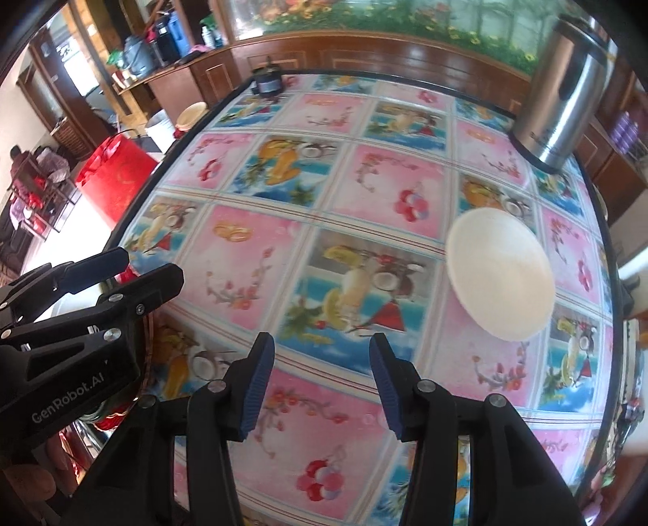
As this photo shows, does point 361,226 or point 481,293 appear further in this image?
point 361,226

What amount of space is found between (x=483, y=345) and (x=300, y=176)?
0.920ft

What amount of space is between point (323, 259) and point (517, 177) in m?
0.322

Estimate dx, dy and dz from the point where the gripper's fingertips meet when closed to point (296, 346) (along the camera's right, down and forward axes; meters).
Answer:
(-0.023, 0.028, 0.085)

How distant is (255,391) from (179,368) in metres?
0.185

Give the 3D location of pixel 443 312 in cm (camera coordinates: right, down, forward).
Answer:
(11.4, 3.6, 21.2)

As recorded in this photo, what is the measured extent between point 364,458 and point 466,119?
510 mm

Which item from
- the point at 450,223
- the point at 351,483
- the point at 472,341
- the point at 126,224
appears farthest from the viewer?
the point at 126,224

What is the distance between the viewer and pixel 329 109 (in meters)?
0.355

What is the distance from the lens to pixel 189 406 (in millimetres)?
65

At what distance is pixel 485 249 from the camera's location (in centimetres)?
21.9

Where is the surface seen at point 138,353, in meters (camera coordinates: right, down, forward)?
(-0.163, 0.071, 0.170)

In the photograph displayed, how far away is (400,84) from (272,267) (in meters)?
0.445

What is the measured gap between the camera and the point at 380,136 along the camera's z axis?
31.3 cm

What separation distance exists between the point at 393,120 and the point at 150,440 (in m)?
0.437

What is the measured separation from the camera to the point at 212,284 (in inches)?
9.78

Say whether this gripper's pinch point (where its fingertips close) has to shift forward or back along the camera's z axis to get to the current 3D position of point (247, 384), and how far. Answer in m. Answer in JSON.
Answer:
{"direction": "back", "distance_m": 0.047}

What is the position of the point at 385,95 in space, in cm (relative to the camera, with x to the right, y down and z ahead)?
(11.8, -33.0, 36.2)

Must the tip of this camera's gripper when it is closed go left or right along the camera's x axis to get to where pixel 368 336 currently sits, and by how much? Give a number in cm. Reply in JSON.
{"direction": "right", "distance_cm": 4.0}

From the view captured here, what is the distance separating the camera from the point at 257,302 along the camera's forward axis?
0.235 metres

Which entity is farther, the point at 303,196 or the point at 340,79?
the point at 340,79

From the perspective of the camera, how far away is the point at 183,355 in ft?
0.721

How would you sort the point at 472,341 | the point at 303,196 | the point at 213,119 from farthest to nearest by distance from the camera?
the point at 213,119
the point at 303,196
the point at 472,341

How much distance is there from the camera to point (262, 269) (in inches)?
9.78

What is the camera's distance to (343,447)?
0.175 metres

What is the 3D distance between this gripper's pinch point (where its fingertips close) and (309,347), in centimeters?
9.0
